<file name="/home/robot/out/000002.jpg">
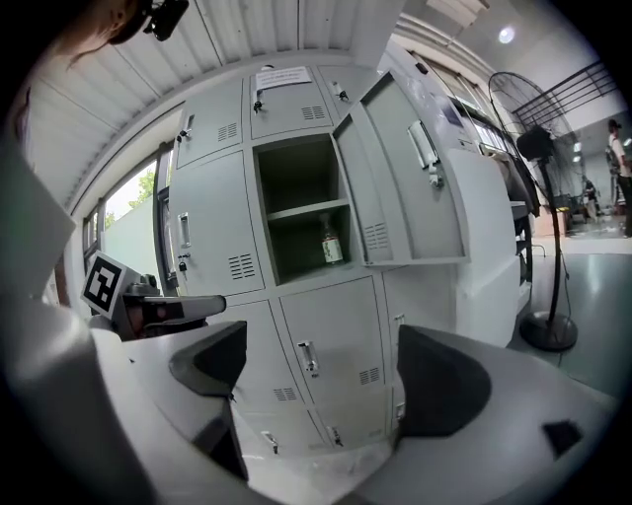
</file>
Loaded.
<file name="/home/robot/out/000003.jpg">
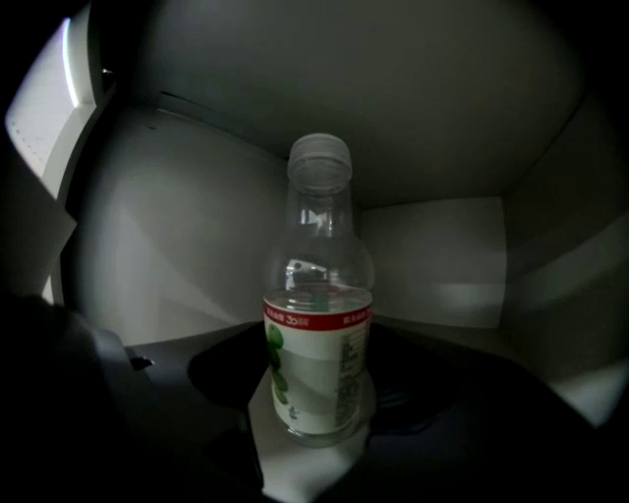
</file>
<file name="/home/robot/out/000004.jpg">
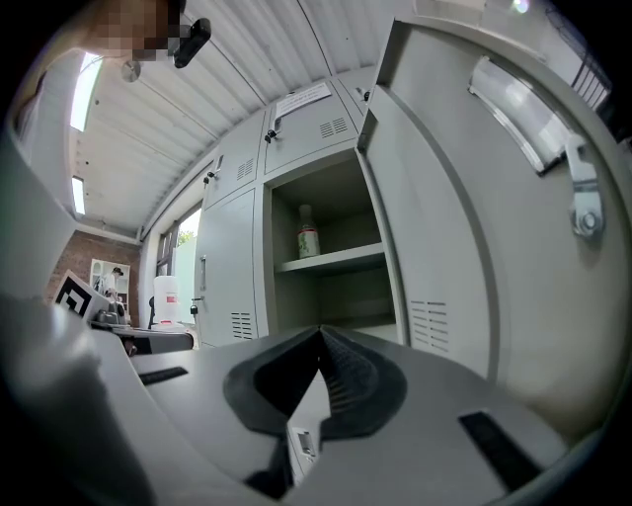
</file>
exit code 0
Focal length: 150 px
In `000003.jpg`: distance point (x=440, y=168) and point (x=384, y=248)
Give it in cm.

19.3 cm

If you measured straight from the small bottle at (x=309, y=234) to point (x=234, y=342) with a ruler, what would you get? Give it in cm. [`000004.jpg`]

35.8 cm

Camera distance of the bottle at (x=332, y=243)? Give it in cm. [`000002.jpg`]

52.5 cm

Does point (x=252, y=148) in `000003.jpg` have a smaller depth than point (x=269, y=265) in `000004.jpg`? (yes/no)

yes

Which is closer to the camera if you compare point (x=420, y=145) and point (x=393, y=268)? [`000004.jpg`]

point (x=420, y=145)

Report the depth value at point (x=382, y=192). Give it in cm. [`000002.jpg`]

30.2 cm

